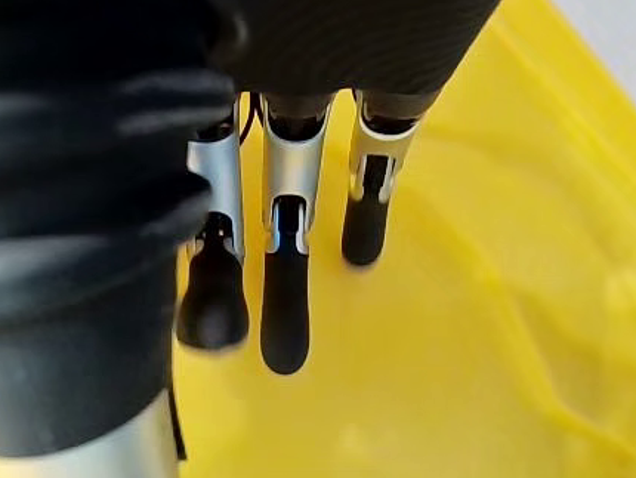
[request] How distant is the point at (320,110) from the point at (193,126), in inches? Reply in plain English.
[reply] The 3D distance between the point at (193,126) and the point at (320,110) comes to 2.4 inches.
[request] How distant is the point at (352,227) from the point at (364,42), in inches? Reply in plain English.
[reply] The 3D distance between the point at (364,42) and the point at (352,227) comes to 3.5 inches.
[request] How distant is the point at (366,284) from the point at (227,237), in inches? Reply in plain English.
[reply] The 3D distance between the point at (227,237) and the point at (366,284) comes to 2.7 inches.
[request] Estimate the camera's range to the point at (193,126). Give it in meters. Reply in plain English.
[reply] In camera coordinates, the point at (193,126) has a depth of 0.059 meters.
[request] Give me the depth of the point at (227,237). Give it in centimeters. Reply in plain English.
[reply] Relative to the camera, the point at (227,237) sits at a depth of 11.9 centimeters.
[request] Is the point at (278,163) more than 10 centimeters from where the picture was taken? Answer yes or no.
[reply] yes
